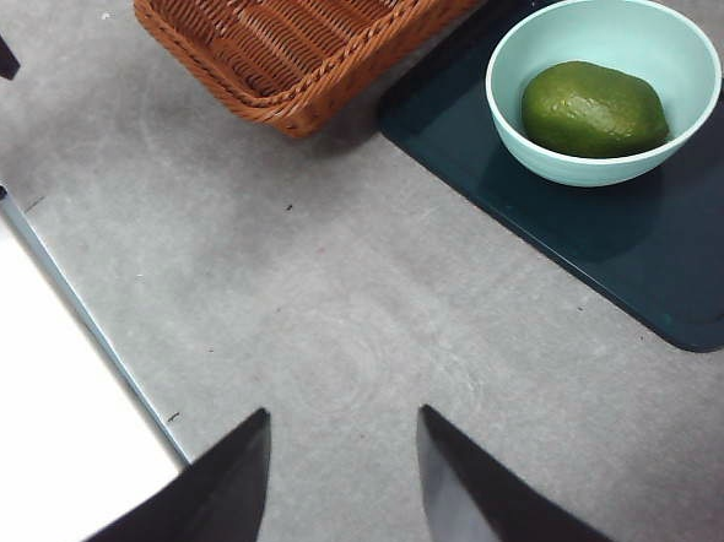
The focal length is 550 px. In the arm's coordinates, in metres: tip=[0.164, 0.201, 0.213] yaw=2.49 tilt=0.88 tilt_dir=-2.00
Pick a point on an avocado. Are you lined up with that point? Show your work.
Avocado: at (592, 109)
Going straight down, the gripper lands at: (432, 516)
Gap right in the image ~ 0.105 m
Gap up in the image ~ 0.201 m
Image right, in the arm's axes = (cos(yaw), sin(yaw)) = (cos(2.49), sin(2.49)) = (-0.795, 0.606)
Image up, in the arm's axes = (-sin(yaw), cos(yaw)) = (-0.606, -0.795)
Move = gap right * image right + gap up * image up = 0.105 * (-0.795, 0.606) + 0.201 * (-0.606, -0.795) = (-0.205, -0.096) m
Target = tip + move = (0.164, 0.201) + (-0.205, -0.096) = (-0.041, 0.105) m
Distance to move = sqrt((-0.205)**2 + (-0.096)**2) = 0.226 m
Lined up (within 0.02 m)? 0.226 >= 0.02, so no
